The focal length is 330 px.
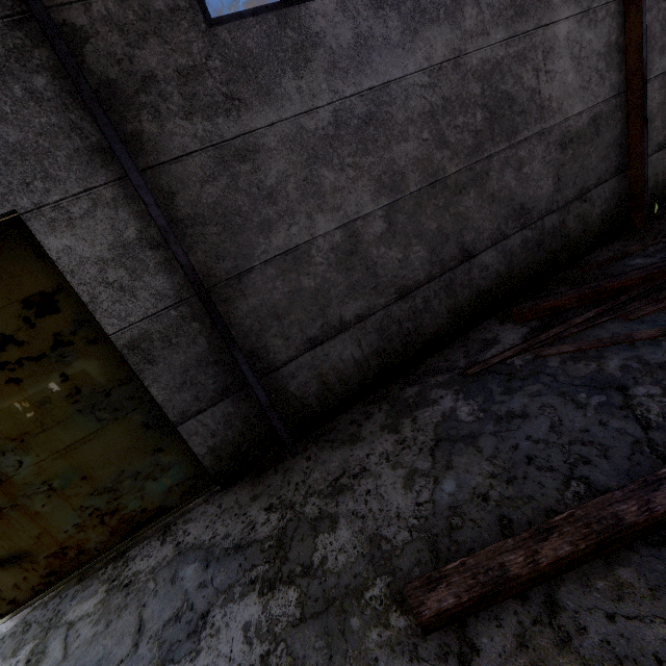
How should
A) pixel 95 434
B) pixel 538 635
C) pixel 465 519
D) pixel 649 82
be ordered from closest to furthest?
pixel 538 635
pixel 465 519
pixel 95 434
pixel 649 82

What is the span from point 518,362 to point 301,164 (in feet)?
12.6

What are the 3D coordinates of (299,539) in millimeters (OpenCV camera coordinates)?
(-352, 2152, 3469)

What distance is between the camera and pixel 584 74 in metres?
5.42

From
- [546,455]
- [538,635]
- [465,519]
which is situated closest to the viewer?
[538,635]

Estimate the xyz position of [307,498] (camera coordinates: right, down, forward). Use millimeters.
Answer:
(-298, 1939, 3891)

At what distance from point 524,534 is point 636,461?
1.30 meters

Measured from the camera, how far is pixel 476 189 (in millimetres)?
5090

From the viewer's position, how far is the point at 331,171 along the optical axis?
416cm

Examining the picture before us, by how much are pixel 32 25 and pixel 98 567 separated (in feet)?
18.9

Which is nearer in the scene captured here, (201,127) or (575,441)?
(575,441)

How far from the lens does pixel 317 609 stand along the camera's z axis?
2822 mm

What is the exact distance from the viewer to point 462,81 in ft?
15.1

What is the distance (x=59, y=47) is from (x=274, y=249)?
245 cm

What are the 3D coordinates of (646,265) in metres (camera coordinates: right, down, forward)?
(4.73, -1.01, 5.02)

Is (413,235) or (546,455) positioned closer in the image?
(546,455)

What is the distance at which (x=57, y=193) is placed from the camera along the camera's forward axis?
318 cm

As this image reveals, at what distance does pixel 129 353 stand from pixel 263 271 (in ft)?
5.83

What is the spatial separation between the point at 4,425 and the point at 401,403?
15.3 feet

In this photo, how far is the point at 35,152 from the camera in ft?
10.0

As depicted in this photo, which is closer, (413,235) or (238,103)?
(238,103)

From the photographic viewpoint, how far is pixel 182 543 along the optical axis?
4.02 meters

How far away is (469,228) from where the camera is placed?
521 cm
